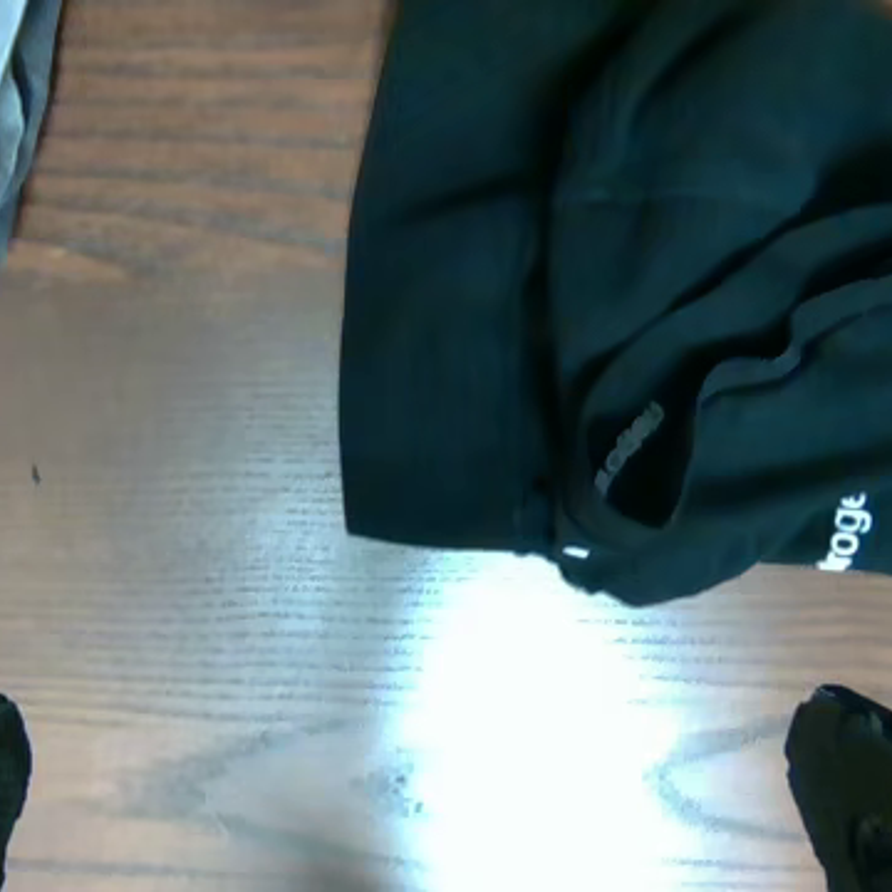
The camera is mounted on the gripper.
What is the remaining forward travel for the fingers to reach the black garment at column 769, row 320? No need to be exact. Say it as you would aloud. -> Eighteen centimetres
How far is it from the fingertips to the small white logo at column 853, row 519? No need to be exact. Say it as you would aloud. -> Twenty-four centimetres
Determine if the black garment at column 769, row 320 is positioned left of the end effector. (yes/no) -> No
